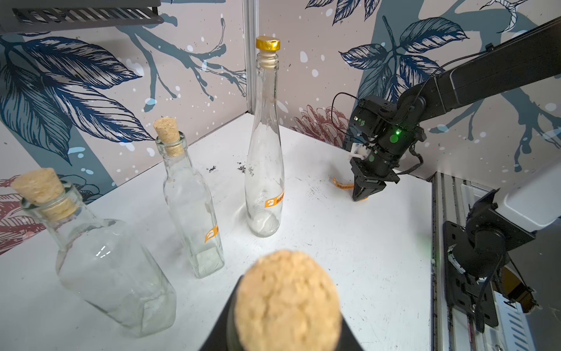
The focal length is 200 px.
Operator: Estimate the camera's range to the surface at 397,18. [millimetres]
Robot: 480 mm from the camera.
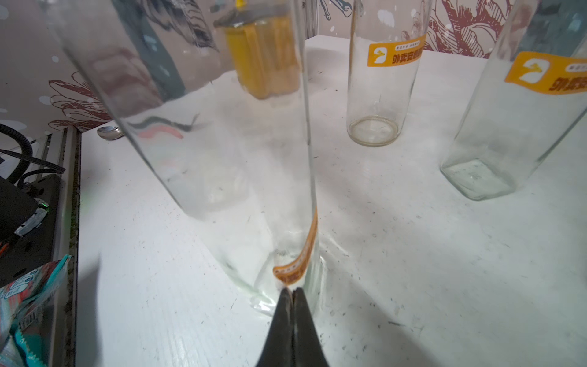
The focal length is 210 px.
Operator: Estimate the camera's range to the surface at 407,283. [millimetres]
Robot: 167 mm from the camera.
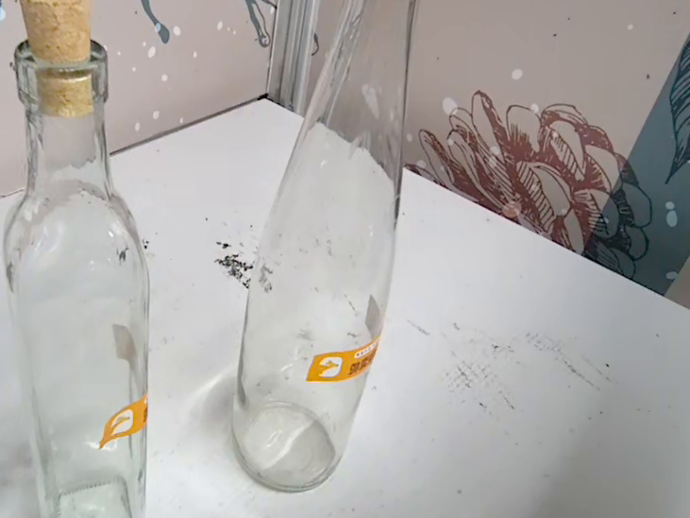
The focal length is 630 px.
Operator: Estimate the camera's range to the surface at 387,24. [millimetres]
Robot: 268 mm from the camera.
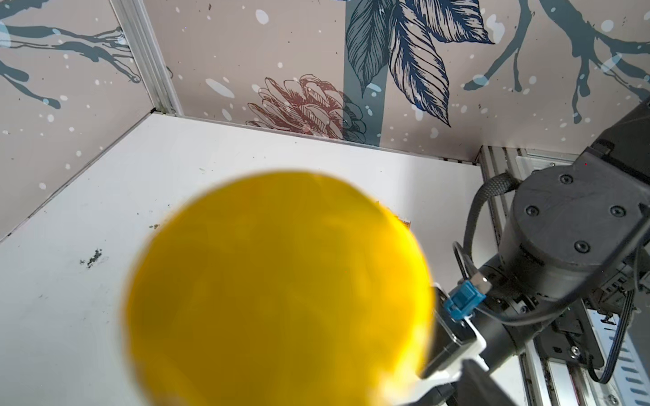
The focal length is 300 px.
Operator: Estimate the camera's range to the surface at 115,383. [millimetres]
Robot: 340 mm from the camera.
